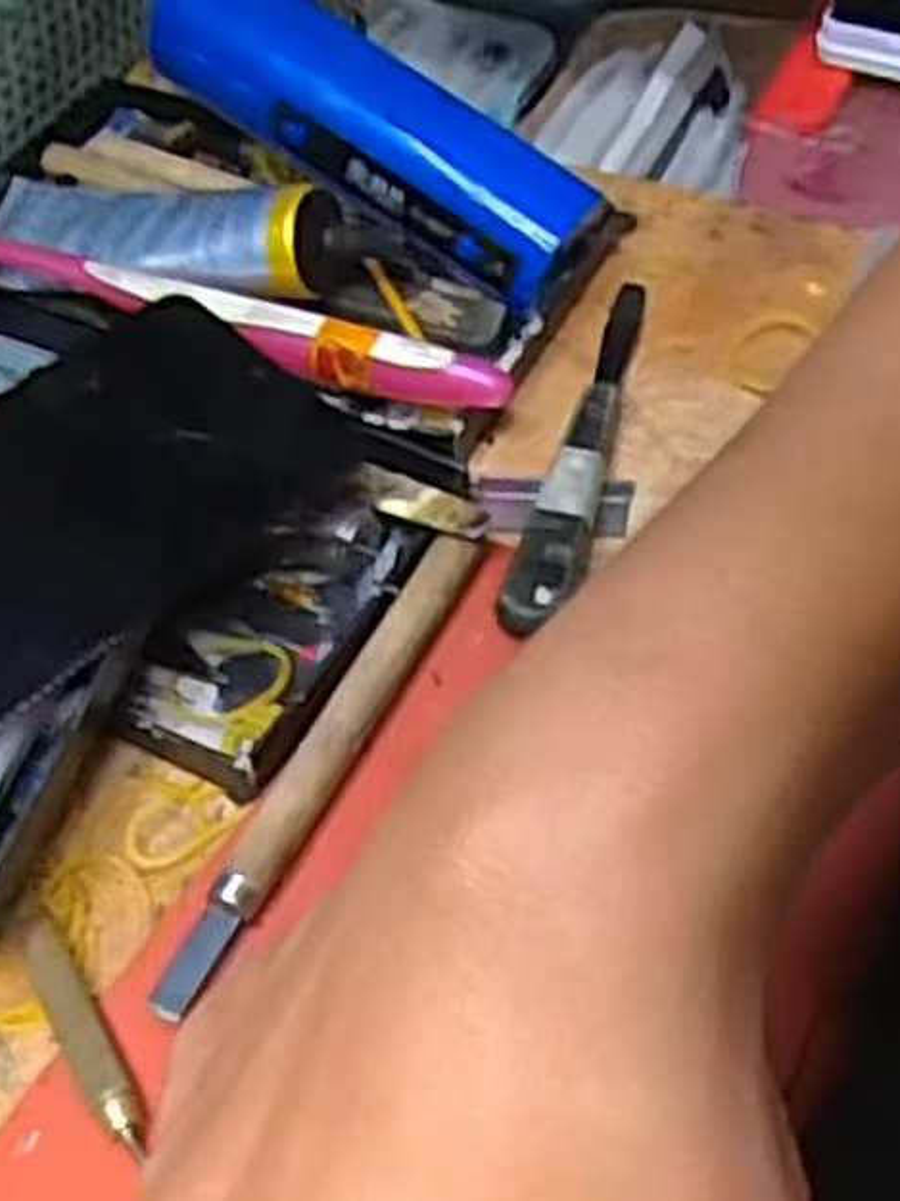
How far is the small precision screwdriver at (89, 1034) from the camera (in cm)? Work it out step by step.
Opposite edges: (26, 912), (141, 1160)
Physical size parallel to the image plane ≈ 5.2 cm
Size in the image = sqrt((141 - 26)^2 + (1160 - 912)^2) = 273 px
Focal length ≈ 1480 px
Depth = focal length * physical size / size in the image = 1480 * 5.2 / 273 = 28.2 cm
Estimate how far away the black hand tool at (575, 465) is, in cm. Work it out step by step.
Opposite edges: (646, 290), (512, 636)
Physical size parallel to the image plane ≈ 9.3 cm
Size in the image = sqrt((646 - 512)^2 + (636 - 290)^2) = 371 px
Depth = focal length * physical size / size in the image = 1480 * 9.3 / 371 = 37.1 cm
